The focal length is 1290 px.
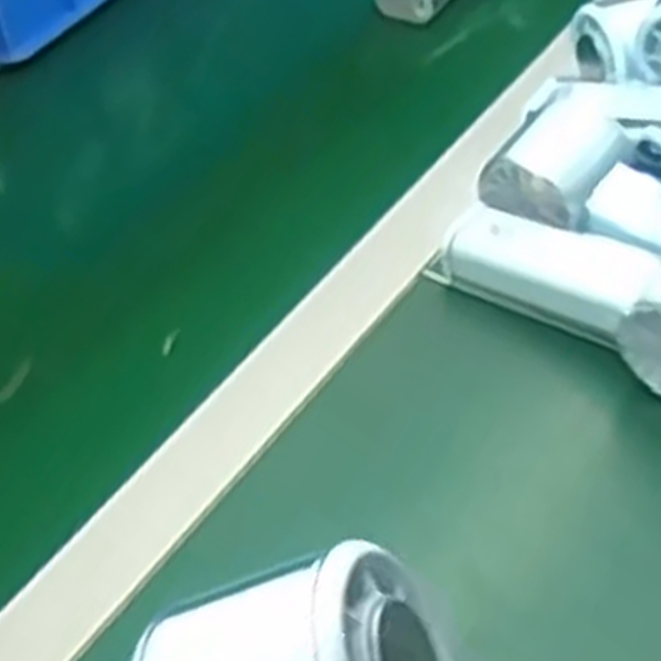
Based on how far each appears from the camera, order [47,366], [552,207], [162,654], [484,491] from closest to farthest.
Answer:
[162,654], [484,491], [552,207], [47,366]

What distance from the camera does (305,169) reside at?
1.05 m

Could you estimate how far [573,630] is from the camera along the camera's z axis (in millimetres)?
484

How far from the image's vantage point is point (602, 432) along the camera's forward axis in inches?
22.20

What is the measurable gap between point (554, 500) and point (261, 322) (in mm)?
513

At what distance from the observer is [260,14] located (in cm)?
101.2

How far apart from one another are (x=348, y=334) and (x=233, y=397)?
2.80 inches

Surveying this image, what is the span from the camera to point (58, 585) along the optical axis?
55.3cm

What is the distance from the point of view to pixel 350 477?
23.15 inches

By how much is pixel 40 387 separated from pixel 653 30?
456 millimetres

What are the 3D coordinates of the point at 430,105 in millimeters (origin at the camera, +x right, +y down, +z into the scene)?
(83, -188, 1069)

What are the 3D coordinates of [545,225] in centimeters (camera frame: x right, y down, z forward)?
(10.0, -4.9, 60.2)

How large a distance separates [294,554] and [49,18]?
432 mm

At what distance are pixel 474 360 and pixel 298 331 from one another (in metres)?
0.09

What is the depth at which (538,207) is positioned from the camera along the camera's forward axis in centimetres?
61.3

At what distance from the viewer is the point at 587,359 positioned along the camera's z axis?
0.59m

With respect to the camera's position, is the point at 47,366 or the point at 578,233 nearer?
the point at 578,233

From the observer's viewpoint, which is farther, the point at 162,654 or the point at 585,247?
the point at 585,247

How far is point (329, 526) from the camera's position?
1.866 ft

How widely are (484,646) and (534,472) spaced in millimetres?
96

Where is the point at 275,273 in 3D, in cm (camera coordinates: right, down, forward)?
(-4.4, -4.5, 103.5)

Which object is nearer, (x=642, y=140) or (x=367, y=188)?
(x=642, y=140)

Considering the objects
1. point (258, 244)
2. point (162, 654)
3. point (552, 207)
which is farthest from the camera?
point (258, 244)
